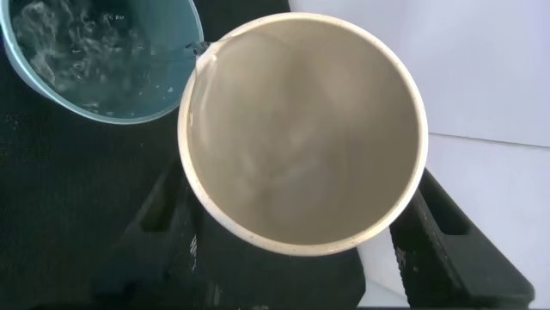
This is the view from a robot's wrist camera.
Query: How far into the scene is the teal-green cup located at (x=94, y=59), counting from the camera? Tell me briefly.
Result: Somewhere near 0.181 meters.
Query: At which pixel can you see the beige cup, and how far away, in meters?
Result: (x=300, y=129), 0.122 meters
